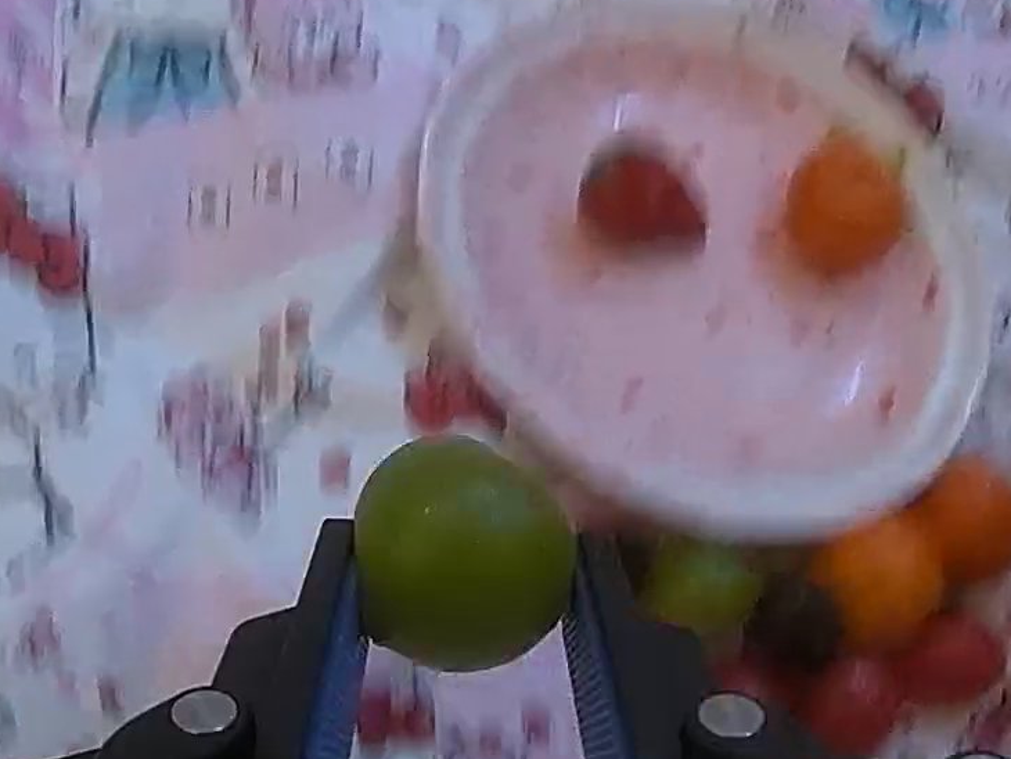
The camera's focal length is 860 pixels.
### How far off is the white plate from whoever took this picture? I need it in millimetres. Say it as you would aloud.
Two hundred fifty-one millimetres.

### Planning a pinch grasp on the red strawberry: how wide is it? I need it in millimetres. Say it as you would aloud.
Thirty-eight millimetres.

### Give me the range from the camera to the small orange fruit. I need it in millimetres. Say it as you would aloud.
Two hundred sixty-two millimetres.

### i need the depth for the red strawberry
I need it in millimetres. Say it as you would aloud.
Two hundred fifty-five millimetres.

